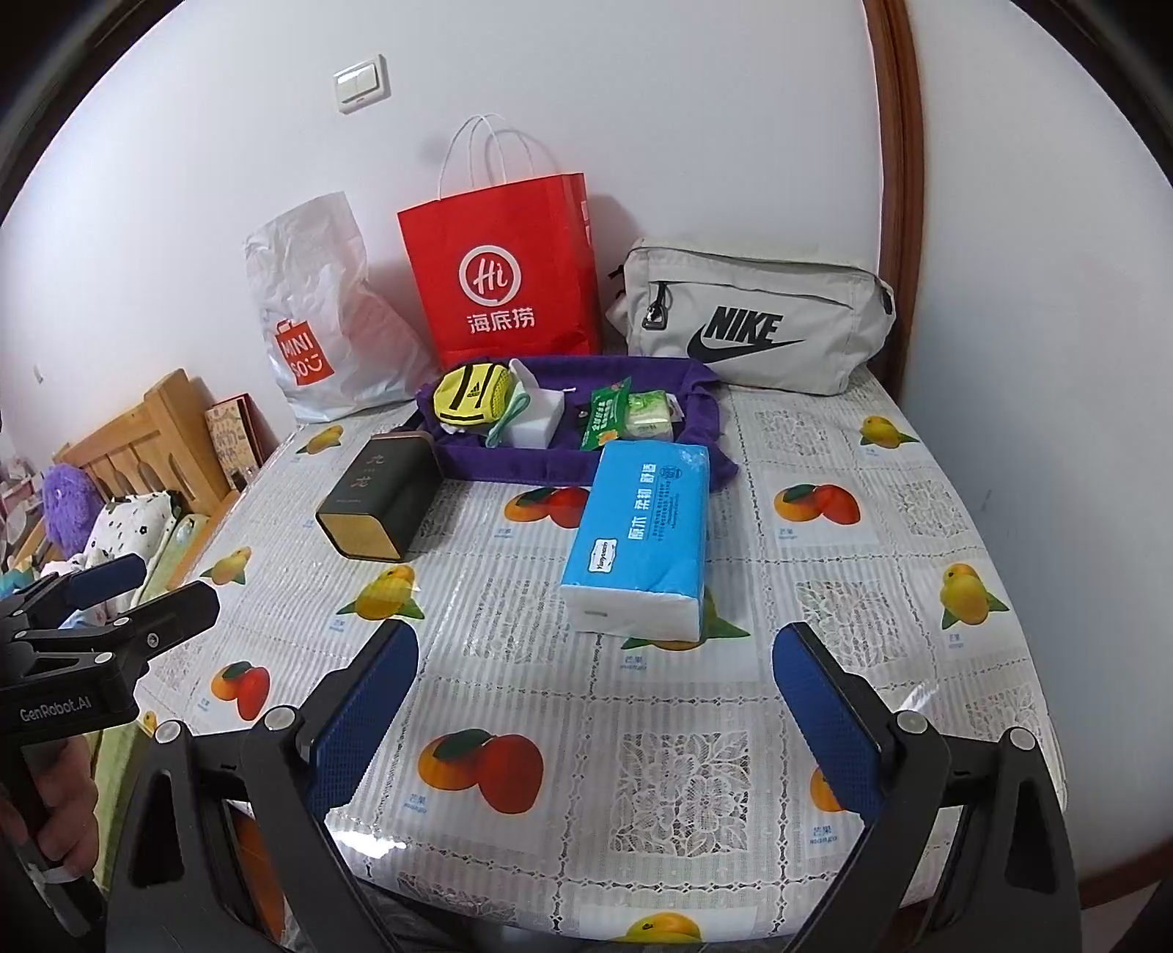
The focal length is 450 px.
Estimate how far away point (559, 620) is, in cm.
32.5
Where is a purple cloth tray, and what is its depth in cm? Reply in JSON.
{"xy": [514, 462], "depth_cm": 43.0}
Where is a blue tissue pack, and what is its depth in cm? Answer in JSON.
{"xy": [642, 536], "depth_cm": 29.5}
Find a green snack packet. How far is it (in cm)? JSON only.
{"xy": [607, 415], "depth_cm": 48.4}
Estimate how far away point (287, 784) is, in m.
0.047
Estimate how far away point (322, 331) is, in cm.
48.5
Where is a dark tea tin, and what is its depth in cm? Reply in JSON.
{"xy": [378, 495], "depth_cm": 35.8}
